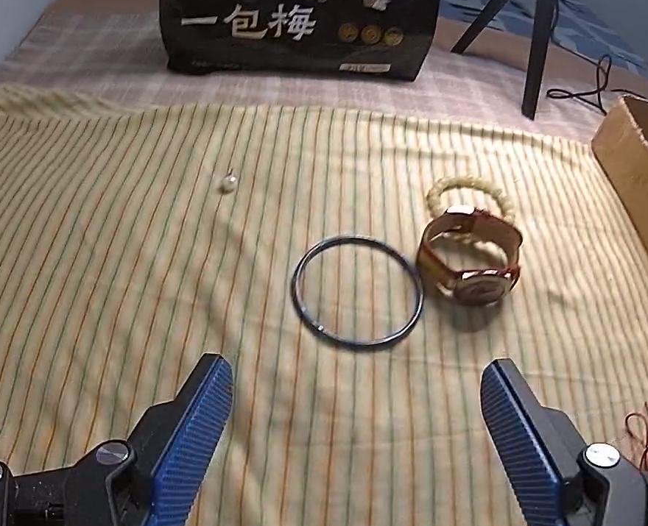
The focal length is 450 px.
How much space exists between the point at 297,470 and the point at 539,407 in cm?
12.1

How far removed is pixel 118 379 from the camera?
0.189 m

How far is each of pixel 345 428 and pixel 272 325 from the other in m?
0.061

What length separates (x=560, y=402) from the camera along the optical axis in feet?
0.684

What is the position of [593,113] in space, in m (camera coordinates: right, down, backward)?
(0.298, -0.166, -0.423)

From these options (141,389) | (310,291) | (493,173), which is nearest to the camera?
(141,389)

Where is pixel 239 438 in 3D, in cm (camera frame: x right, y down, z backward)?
(-3.7, 7.6, -18.4)

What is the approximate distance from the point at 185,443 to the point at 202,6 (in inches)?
13.37

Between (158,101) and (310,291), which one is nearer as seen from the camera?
(310,291)

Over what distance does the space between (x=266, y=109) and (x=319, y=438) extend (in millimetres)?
237

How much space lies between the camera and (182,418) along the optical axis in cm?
8.9

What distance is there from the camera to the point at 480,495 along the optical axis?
6.99 inches

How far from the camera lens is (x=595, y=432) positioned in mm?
198

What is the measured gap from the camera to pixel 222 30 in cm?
33.0

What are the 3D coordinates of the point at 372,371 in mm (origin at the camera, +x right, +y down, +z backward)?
(23, 52, -212)

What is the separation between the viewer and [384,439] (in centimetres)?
19.1

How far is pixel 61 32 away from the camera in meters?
0.384

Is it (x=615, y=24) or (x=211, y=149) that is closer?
(x=211, y=149)

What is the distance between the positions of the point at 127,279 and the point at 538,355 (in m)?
0.222

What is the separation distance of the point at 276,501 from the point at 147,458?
0.113 m

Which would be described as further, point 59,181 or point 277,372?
point 59,181

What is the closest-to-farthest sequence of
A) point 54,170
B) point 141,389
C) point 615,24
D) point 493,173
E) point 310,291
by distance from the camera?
point 141,389, point 310,291, point 54,170, point 493,173, point 615,24

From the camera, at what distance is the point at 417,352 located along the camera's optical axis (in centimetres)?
22.0
